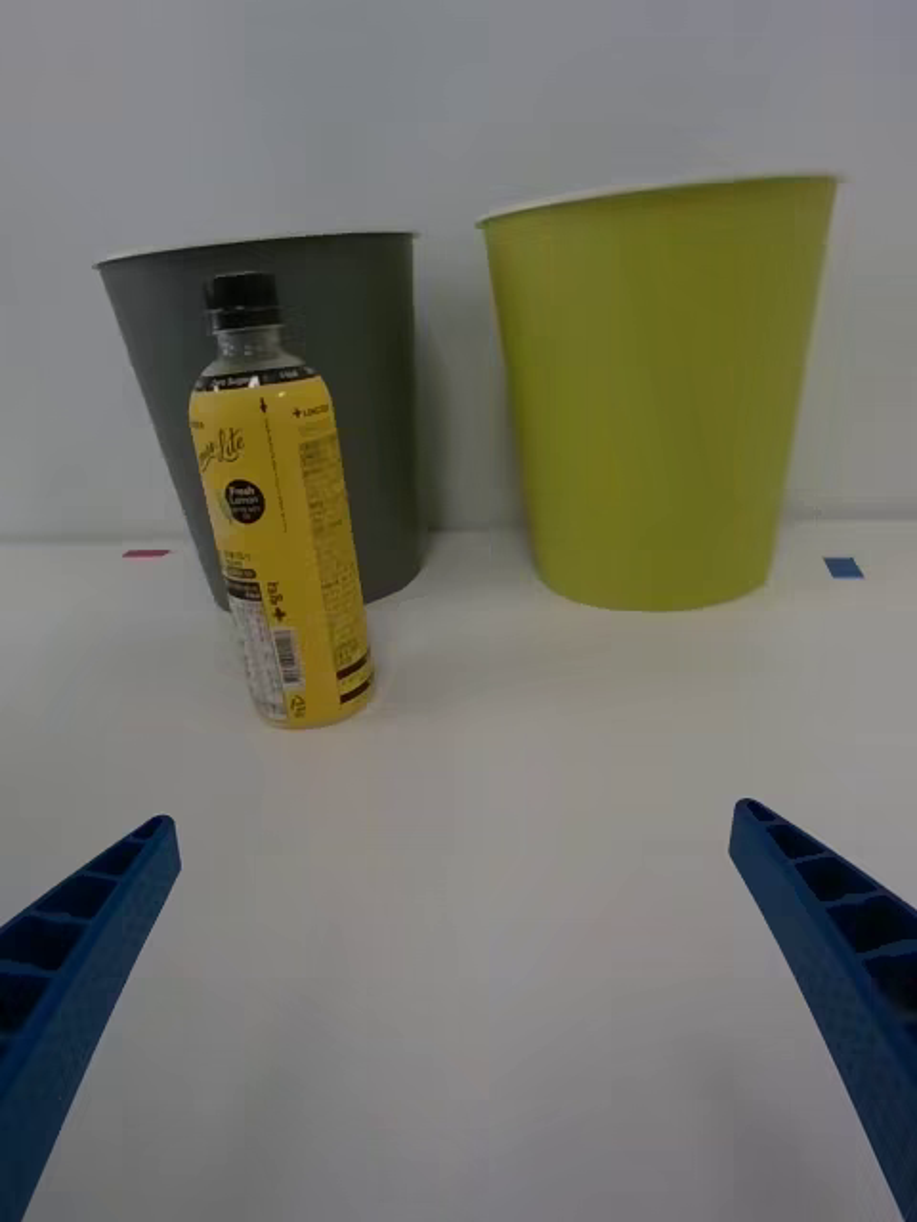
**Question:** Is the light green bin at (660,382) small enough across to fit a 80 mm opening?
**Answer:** No

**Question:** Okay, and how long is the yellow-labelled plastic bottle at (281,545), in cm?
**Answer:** 20.3

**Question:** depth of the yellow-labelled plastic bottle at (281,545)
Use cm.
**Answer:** 32.7

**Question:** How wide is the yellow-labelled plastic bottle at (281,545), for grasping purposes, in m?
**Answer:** 0.062

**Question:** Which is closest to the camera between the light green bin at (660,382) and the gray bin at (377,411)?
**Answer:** light green bin

